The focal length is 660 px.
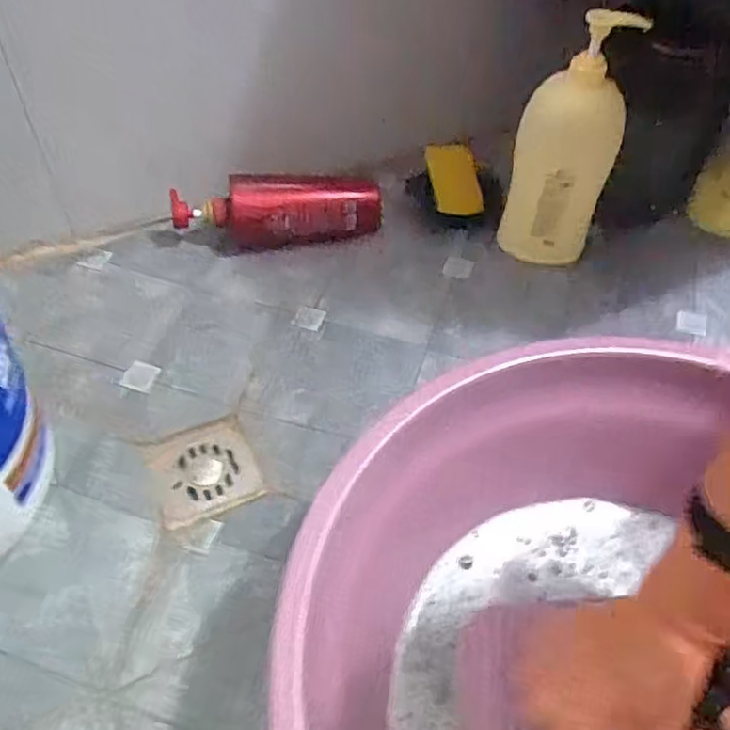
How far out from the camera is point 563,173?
748 millimetres

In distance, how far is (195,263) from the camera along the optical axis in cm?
83.5

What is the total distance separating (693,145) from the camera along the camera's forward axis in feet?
2.700

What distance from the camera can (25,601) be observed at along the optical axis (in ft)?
1.835

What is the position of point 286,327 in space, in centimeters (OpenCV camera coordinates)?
(-9.1, -4.3, 76.5)

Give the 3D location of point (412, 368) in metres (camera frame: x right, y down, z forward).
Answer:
(0.053, 0.004, 0.737)

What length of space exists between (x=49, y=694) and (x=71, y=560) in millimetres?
111

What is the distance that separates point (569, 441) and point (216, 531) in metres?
0.330

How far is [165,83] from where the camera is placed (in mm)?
793

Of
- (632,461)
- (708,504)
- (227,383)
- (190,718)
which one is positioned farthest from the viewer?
(227,383)

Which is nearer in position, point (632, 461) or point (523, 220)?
point (632, 461)

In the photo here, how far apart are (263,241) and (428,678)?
1.811 feet

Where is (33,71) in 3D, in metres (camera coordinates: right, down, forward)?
(-0.358, -0.317, 0.713)

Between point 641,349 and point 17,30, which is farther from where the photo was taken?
point 17,30

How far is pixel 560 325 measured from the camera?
79.1cm

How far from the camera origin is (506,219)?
80.5cm

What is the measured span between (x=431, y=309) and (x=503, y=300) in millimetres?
94

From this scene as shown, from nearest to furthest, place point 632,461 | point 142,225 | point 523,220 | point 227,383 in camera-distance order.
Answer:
point 632,461
point 227,383
point 523,220
point 142,225

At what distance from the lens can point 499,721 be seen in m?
0.482

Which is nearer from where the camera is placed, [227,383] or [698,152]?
[227,383]

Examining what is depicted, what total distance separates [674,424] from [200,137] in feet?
2.197

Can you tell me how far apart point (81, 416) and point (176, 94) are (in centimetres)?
41.2

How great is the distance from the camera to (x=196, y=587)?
0.571 m
